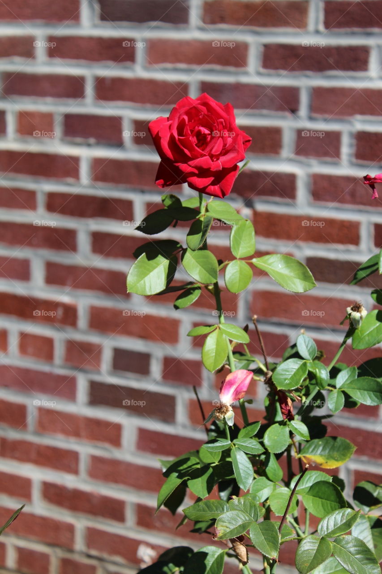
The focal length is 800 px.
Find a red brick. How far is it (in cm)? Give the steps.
Position in the image: (315, 57)
Opposite edges: (263, 56), (368, 58)
Apparent size = √((368 - 263)² + (58 - 56)²) = 105 px
Physical size ≈ 17.4 cm
Depth = focal length × physical size / apparent size = 800 × 17.4 / 105 = 132.6 cm
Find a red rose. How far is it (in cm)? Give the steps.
Position in the image: (199, 145)
Opposite edges: (182, 99), (220, 197)
Apparent size = √((220 - 182)² + (197 - 99)²) = 105 px
Physical size ≈ 12.2 cm
Depth = focal length × physical size / apparent size = 800 × 12.2 / 105 = 93.0 cm
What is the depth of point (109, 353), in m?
1.509
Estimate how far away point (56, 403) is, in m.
1.566
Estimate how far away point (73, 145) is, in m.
1.459
